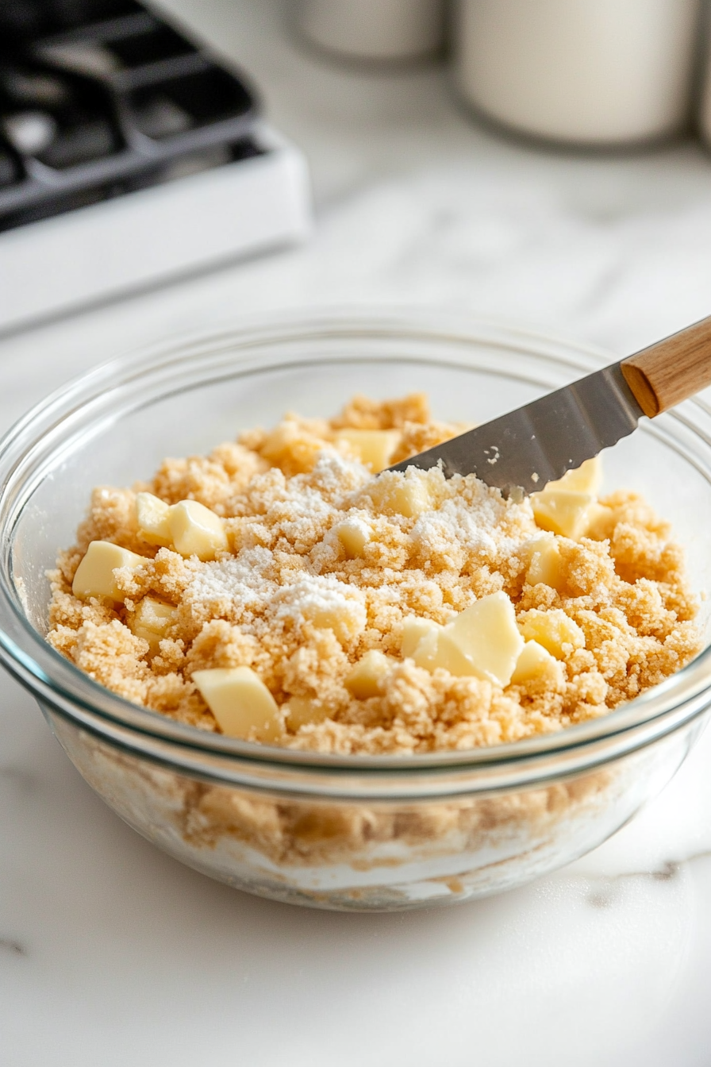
Out of the knife blade at (542, 436) and the spot at pixel (387, 772), the one further from the camera is the knife blade at (542, 436).
The distance between the lens and the crumbly dough at (373, 591) is 0.51 m.
The camera sees the butter cube at (488, 637) at a depth of 0.49 m.
